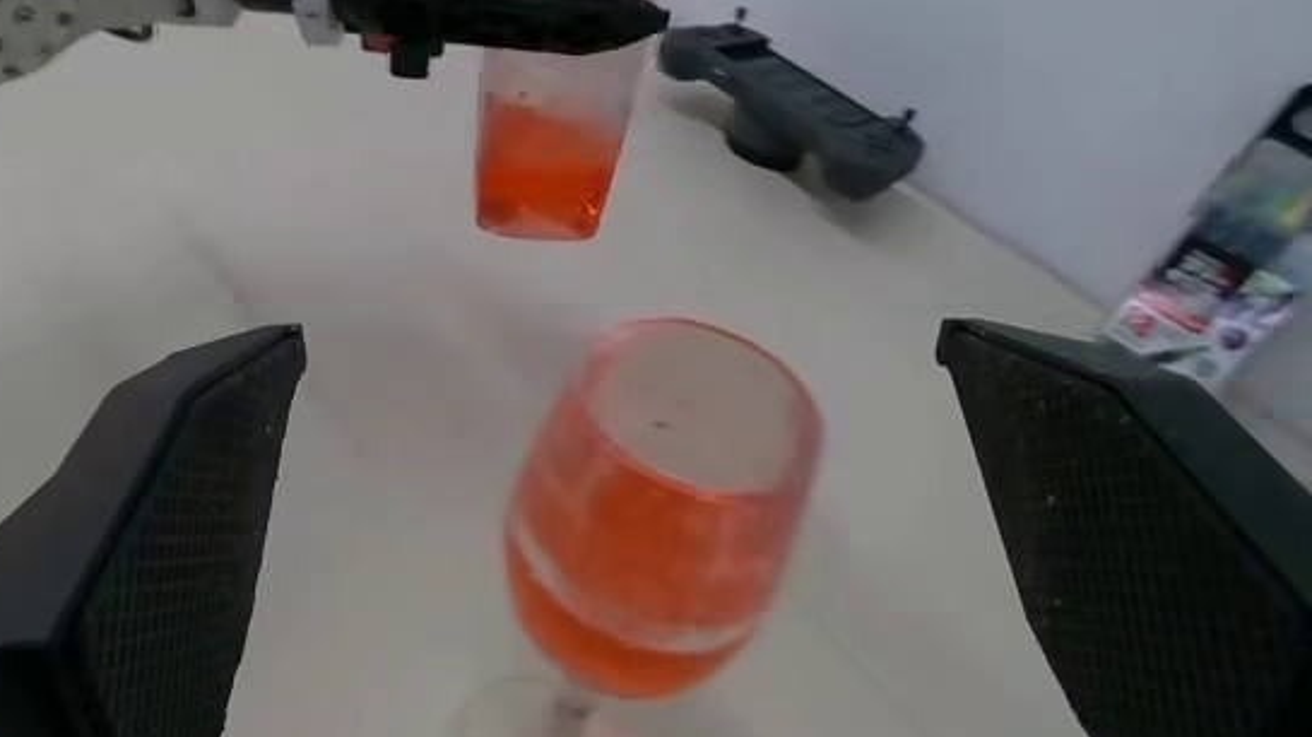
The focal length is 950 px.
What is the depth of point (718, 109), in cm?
74.5
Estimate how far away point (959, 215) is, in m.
0.693
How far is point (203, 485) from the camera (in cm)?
7.5
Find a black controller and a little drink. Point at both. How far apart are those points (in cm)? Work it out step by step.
Black controller: at (793, 111), depth ≈ 64.7 cm
Little drink: at (547, 169), depth ≈ 34.2 cm
Gap in the image plane ≈ 18.7 cm
Depth gap = 64.7 - 34.2 = 30.5 cm
Total distance = sqrt(gap in the image plane^2 + depth gap^2) = sqrt(18.7^2 + 30.5^2) = 35.8 cm
